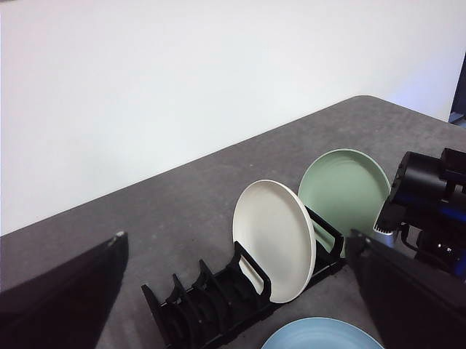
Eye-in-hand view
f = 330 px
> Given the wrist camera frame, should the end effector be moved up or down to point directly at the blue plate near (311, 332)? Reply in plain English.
To point straight at the blue plate, the robot's hand shifts in its camera picture down.
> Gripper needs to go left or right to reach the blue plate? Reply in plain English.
To center on the blue plate, the arm must translate right.
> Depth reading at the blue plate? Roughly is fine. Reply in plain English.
The blue plate has a depth from the camera of 51 cm.
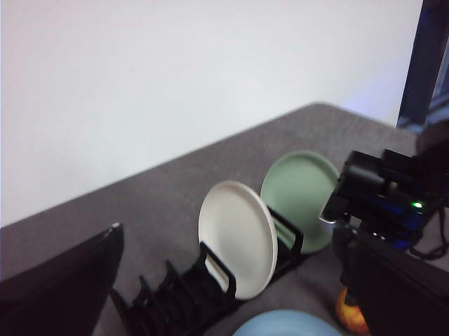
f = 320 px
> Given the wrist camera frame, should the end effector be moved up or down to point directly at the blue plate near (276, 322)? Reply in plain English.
To point straight at the blue plate, the robot's hand shifts in its camera picture down.
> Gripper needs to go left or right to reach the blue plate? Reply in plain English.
To center on the blue plate, the arm must translate right.
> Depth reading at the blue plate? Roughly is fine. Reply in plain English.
The blue plate has a depth from the camera of 52 cm.
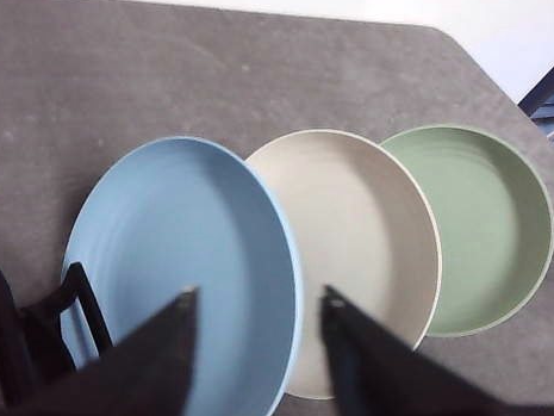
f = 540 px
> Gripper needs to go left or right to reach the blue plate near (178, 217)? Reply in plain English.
To center on the blue plate near (178, 217), the arm must translate left.
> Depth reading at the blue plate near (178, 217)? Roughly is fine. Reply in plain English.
The blue plate near (178, 217) has a depth from the camera of 36 cm.
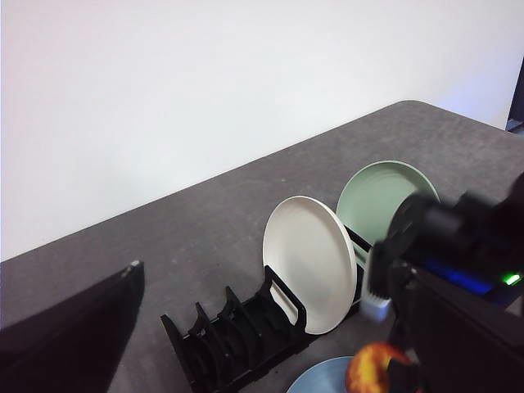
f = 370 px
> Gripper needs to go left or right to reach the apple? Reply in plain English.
To center on the apple, the arm must translate right.
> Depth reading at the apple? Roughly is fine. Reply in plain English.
The apple has a depth from the camera of 36 cm.
